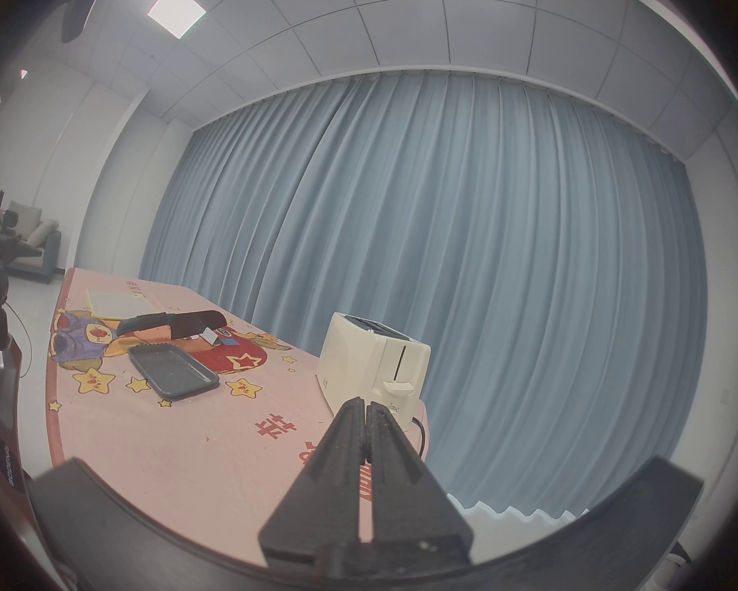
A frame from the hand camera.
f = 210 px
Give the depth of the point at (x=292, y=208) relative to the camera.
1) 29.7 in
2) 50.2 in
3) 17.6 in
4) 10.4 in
2) 50.2 in

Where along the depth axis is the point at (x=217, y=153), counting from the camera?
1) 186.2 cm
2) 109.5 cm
1) 186.2 cm

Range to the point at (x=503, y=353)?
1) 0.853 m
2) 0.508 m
1) 0.853 m

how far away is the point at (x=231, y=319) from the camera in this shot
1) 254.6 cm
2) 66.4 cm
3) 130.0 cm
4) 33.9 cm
2) 66.4 cm

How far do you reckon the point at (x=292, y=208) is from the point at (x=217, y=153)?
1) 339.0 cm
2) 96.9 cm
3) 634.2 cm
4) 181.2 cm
4) 181.2 cm

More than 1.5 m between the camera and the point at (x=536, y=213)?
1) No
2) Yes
1) No

